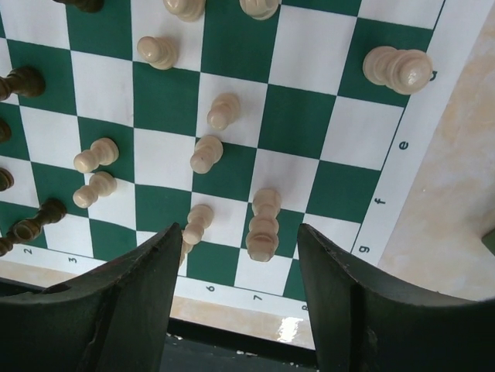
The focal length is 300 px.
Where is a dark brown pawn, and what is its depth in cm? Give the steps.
Pixel: (25, 81)
Edge pixels: (20, 67), (23, 96)
Size in pixels = sqrt((23 - 20)^2 + (96 - 67)^2) = 29 px
True size ≈ 1.6 cm
Distance from the camera = focal length * true size / size in pixels = 300 * 1.6 / 29 = 16.6 cm
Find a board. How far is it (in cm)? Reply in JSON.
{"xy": [327, 137], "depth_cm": 17.1}
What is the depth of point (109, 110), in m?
0.178
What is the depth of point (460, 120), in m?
0.161
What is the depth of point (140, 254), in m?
0.099
